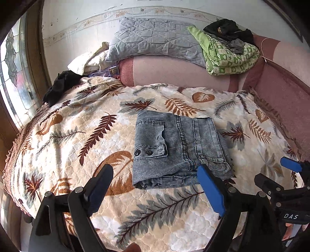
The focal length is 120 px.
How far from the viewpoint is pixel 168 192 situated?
222 millimetres

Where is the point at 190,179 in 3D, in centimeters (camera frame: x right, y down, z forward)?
(7.5, 9.5, 22.5)

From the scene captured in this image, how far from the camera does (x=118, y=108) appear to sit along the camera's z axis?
455mm

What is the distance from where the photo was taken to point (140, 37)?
510mm

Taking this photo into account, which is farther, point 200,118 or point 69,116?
point 69,116

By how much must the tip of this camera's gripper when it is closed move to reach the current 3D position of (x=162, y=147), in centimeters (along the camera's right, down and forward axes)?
(1.7, -0.5, 11.4)

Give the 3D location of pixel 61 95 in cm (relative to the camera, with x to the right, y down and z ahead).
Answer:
(-58.1, -23.6, 54.3)

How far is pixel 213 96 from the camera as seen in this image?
565 millimetres

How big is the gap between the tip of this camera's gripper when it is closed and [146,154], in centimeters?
10.5

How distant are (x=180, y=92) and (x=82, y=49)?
94.3 centimetres

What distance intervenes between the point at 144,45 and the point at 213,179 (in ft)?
2.288

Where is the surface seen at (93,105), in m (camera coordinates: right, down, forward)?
(-0.265, -0.122, 0.454)

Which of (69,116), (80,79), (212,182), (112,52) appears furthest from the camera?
(80,79)

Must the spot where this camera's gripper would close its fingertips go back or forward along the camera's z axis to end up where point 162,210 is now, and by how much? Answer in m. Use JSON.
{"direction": "forward", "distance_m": 0.065}

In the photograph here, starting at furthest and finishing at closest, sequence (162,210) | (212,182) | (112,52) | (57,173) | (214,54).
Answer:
(112,52) > (214,54) > (57,173) > (162,210) > (212,182)

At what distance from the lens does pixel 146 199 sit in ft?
0.692

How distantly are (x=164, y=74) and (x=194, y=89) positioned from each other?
19.8 cm

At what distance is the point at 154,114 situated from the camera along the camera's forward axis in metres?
0.340

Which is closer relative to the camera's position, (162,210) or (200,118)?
(162,210)

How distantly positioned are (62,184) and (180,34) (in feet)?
2.817

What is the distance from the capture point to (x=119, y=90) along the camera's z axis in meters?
0.594

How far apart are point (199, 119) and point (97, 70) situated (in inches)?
26.99

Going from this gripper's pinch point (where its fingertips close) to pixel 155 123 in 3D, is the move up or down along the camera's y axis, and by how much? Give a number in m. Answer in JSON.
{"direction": "up", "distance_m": 0.059}

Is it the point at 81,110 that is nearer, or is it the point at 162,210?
the point at 162,210

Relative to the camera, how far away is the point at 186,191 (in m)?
0.222

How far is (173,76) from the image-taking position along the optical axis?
0.633 m
